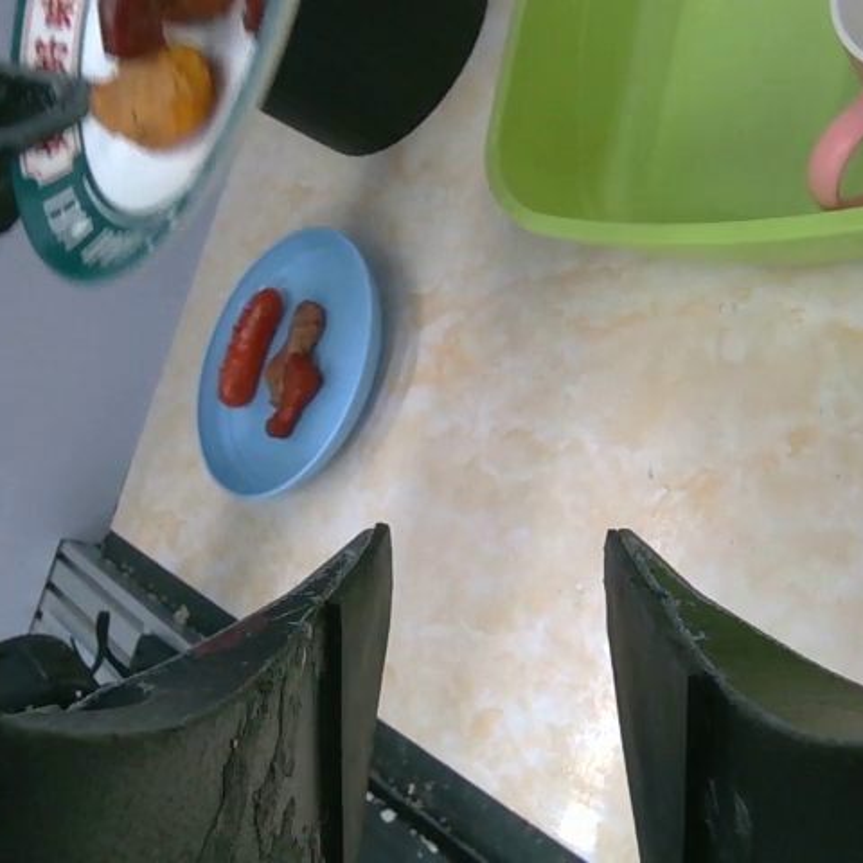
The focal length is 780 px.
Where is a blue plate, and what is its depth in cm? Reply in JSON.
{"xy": [313, 268], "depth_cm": 57.2}
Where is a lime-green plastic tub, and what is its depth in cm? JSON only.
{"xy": [667, 97], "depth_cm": 42.0}
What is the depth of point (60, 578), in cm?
73.1
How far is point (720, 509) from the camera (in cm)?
35.0
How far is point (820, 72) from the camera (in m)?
0.367
